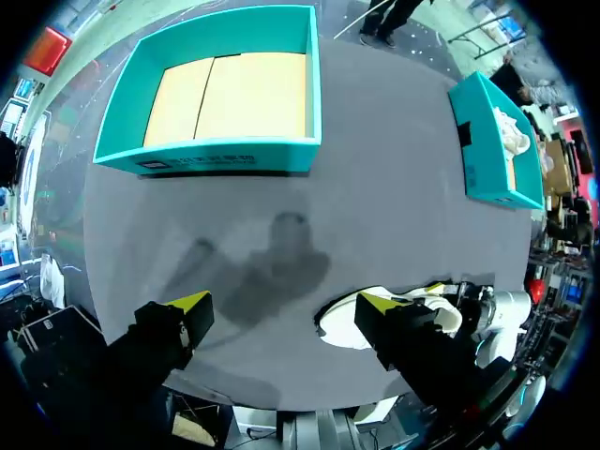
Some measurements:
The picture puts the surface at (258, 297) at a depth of 0.350 m.
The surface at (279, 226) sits 0.343 m from the camera.
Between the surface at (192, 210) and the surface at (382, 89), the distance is 0.467 m.
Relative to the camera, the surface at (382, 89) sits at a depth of 0.328 m.
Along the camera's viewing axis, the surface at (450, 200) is 0.346 m out.
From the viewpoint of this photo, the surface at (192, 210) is 0.338 m away.
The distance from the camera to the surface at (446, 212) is 0.348 m.
